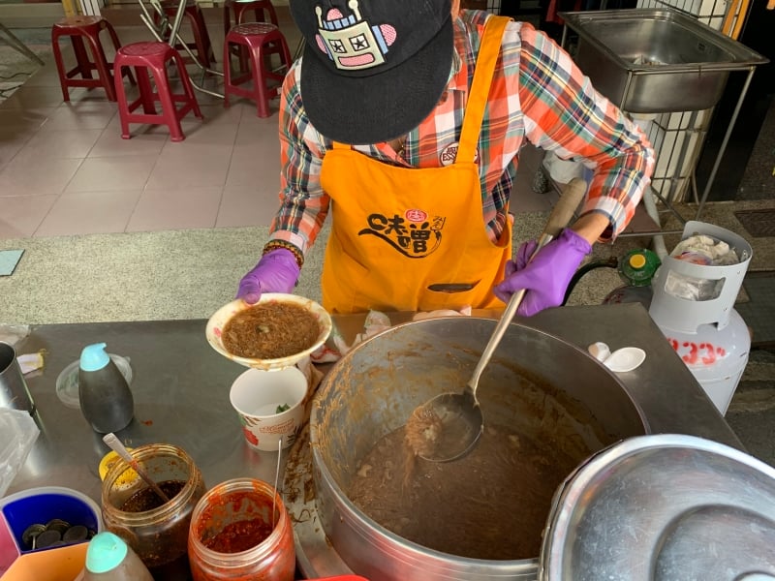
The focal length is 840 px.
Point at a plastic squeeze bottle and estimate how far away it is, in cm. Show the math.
Position in the image: (104, 391)
Opposite edges: (90, 345), (115, 431)
Apparent size = √((115 − 90)² + (431 − 345)²) = 90 px
True size ≈ 12.3 cm
Distance = focal length × true size ÷ apparent size = 840 × 12.3 ÷ 90 = 114.8 cm
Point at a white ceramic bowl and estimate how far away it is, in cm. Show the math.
Position in the image: (264, 299)
Opposite edges: (204, 333), (330, 325)
Apparent size = √((330 − 204)² + (333 − 325)²) = 126 px
True size ≈ 17.9 cm
Distance = focal length × true size ÷ apparent size = 840 × 17.9 ÷ 126 = 119.3 cm
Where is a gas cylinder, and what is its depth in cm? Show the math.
Position in the image: (705, 314)
Opposite edges: (692, 221), (723, 414)
Apparent size = √((723 − 692)² + (414 − 221)²) = 195 px
True size ≈ 40.7 cm
Distance = focal length × true size ÷ apparent size = 840 × 40.7 ÷ 195 = 175.3 cm
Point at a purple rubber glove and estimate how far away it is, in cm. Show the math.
Position in the image: (542, 272)
Opposite edges: (504, 301), (583, 238)
Apparent size = √((583 − 504)² + (301 − 238)²) = 101 px
True size ≈ 14.9 cm
Distance = focal length × true size ÷ apparent size = 840 × 14.9 ÷ 101 = 123.9 cm
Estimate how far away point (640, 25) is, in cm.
239.6
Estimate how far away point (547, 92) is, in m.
1.30
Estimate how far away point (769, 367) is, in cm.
225.9
